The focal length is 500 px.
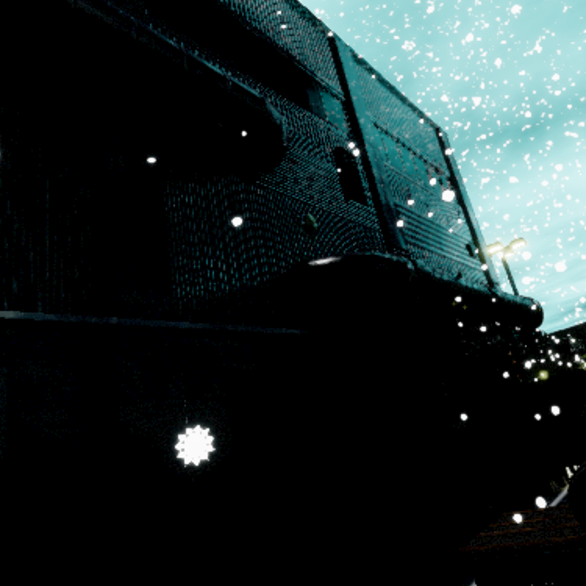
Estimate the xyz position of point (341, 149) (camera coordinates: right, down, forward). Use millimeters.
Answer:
(1291, -3765, 12564)

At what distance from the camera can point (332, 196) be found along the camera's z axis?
1178 centimetres

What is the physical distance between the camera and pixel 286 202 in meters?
10.2

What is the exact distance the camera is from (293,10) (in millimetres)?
13862

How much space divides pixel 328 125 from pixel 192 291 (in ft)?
24.3

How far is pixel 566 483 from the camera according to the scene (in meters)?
17.0

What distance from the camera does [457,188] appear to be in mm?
20225

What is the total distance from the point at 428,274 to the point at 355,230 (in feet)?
8.08

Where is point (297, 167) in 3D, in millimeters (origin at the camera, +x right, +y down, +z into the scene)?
(146, -2836, 11010)

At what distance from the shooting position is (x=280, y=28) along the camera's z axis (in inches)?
504

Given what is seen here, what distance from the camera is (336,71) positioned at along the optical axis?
14.8 m

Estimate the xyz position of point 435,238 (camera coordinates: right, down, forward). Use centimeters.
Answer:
(483, -188, 1624)

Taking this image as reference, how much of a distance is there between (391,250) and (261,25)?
21.6ft

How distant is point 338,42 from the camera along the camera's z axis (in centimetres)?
1516

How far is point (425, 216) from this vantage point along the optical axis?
1630cm
